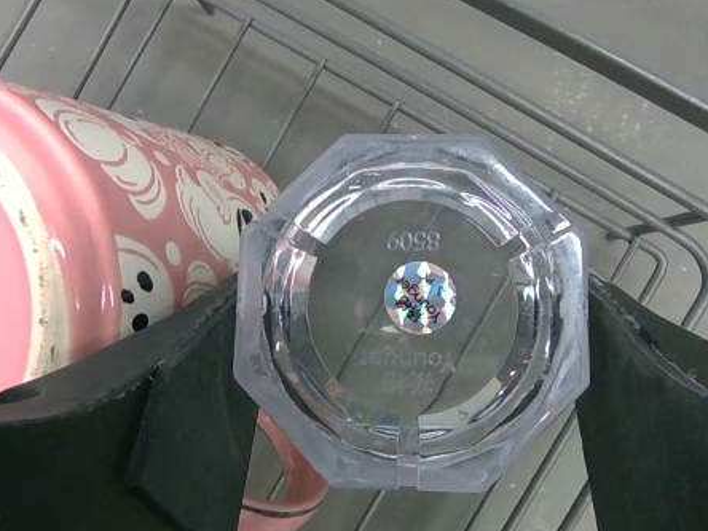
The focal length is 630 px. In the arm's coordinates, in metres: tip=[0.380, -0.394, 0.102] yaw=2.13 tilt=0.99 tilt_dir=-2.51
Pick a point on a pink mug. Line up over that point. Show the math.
Pink mug: pixel (62, 222)
Where the gripper would land: (417, 280)
Offset right in the picture: about -0.048 m
Offset up in the picture: about 0.010 m
Picture right, in the arm's axes = (cos(yaw), sin(yaw)) = (cos(2.13), sin(2.13)) = (-0.531, 0.848)
Picture up, in the arm's axes = (-sin(yaw), cos(yaw)) = (-0.848, -0.531)
Move = offset right * picture right + offset up * picture up = -0.048 * (-0.531, 0.848) + 0.010 * (-0.848, -0.531) = (0.017, -0.046) m
New position = tip + move = (0.380, -0.394) + (0.017, -0.046) = (0.397, -0.440) m
Length of the move = sqrt(0.017^2 + (-0.046)^2) = 0.049 m
Lined up before moving (within 0.02 m)? 0.049 >= 0.02, so no
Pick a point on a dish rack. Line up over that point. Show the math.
Dish rack: pixel (326, 80)
Where the gripper would land: (417, 280)
Offset right in the picture: about -0.044 m
Offset up in the picture: about 0.073 m
Picture right, in the arm's axes = (cos(yaw), sin(yaw)) = (cos(2.13), sin(2.13)) = (-0.531, 0.848)
Picture up, in the arm's axes = (-sin(yaw), cos(yaw)) = (-0.848, -0.531)
Move = offset right * picture right + offset up * picture up = -0.044 * (-0.531, 0.848) + 0.073 * (-0.848, -0.531) = (-0.039, -0.076) m
New position = tip + move = (0.380, -0.394) + (-0.039, -0.076) = (0.341, -0.470) m
Length of the move = sqrt((-0.039)^2 + (-0.076)^2) = 0.085 m
Lined up before moving (within 0.02 m)? 0.085 >= 0.02, so no
